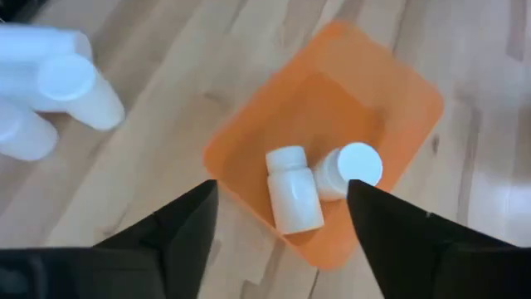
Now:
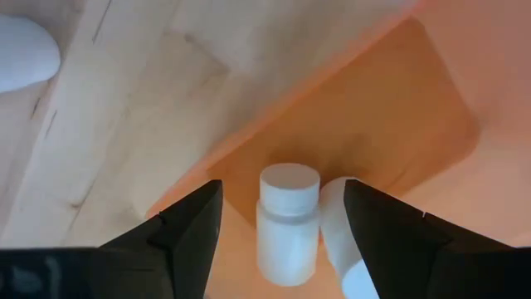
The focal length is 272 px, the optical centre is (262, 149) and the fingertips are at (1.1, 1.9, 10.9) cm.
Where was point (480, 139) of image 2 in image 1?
[387, 126]
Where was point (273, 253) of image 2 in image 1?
[288, 196]
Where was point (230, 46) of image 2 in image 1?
[233, 91]
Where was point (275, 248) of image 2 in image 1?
[288, 190]
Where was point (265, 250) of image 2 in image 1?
[278, 201]
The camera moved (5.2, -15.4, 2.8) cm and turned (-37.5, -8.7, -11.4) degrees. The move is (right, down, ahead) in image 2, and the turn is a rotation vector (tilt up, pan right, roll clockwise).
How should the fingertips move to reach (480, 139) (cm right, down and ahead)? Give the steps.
Same point in image 1: (387, 126)
Lens distortion: small
Corrected for the turn = (387, 126) rotated by (37.5, 8.7, 11.4) degrees = (520, -65)
Shift in y = -65 - 139 = -204 px
Pixels from centre = -65 - 149 = -214 px
Depth = (focal length × move down - pixels from centre × move ahead) / shift = (272 × (-15.4) - (-214) × 2.8) / (-204) = (-4188.8 - (-599.2)) / (-204) = -3589.6 / (-204) = 17.6 cm
Right of the camera ≈ 14.4 cm
Down from the camera ≈ -0.7 cm
From the fingertips = (right, down, depth) - fingertips = (14.4, -0.7, 17.6) - (1.1, 1.9, 10.9) = (13.3, -2.6, 6.7) cm
Would closing now pinch that exact spot? no
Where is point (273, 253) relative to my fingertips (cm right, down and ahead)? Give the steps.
Same point in image 1: (288, 196)
Lens distortion: small
Corrected for the turn = (288, 196) rotated by (37.5, 8.7, 11.4) degrees = (346, 16)
Shift in y = 16 - 253 = -237 px
Pixels from centre = 16 - 149 = -133 px
Depth = (focal length × move down - pixels from centre × move ahead) / shift = (272 × (-15.4) - (-133) × 2.8) / (-237) = (-4188.8 - (-372.4)) / (-237) = -3816.4 / (-237) = 16.1 cm
Right of the camera = (x - centre x) × depth / focal length = (273 - 262) × 16.1 / 272 = 0.7 cm
Down from the camera = (y - centre y) × depth / focal length = (253 - 149) × 16.1 / 272 = 6.2 cm
From the fingertips = (right, down, depth) - fingertips = (0.7, 6.2, 16.1) - (1.1, 1.9, 10.9) = (-0.4, 4.3, 5.2) cm
Would closing now pinch that exact spot? no
